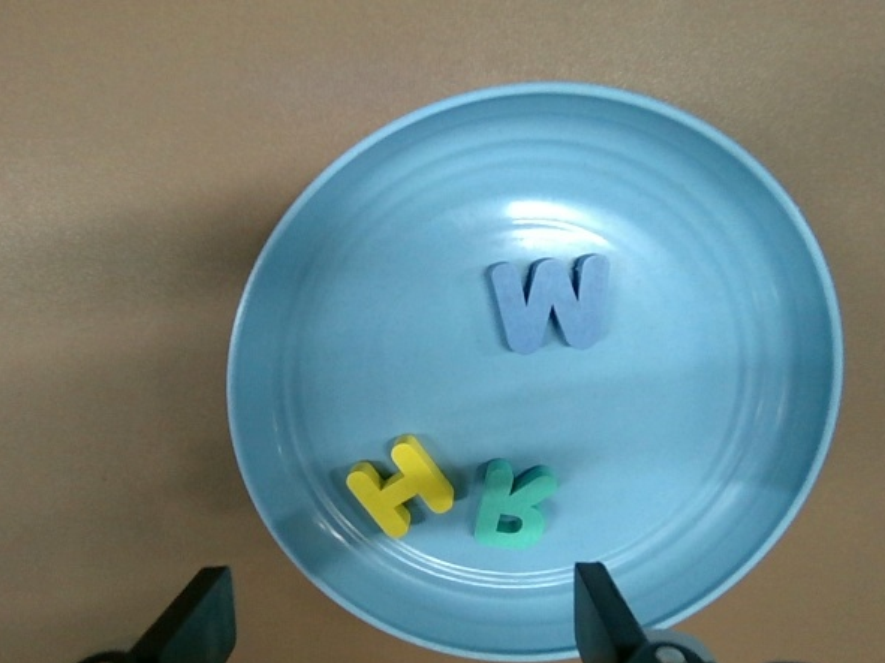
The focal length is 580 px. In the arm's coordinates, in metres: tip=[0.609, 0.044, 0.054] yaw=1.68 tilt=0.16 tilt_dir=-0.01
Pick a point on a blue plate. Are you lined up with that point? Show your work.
Blue plate: at (306, 270)
Where the gripper would land: (414, 490)
Error right in the picture ≈ -0.032 m
Error up in the picture ≈ 0.080 m
Picture right, in the arm's axes = (cos(yaw), sin(yaw)) = (cos(1.68), sin(1.68)) = (-0.109, 0.994)
Picture up, in the arm's axes = (-sin(yaw), cos(yaw)) = (-0.994, -0.109)
Move = error right × picture right + error up × picture up = -0.032 × (-0.109, 0.994) + 0.080 × (-0.994, -0.109) = (-0.076, -0.041) m
Target = tip + move = (0.609, 0.044) + (-0.076, -0.041) = (0.533, 0.003) m
Length of the move = √((-0.076)² + (-0.041)²) = 0.086 m
Lined up (within 0.02 m)? 0.086 ≥ 0.02, so no
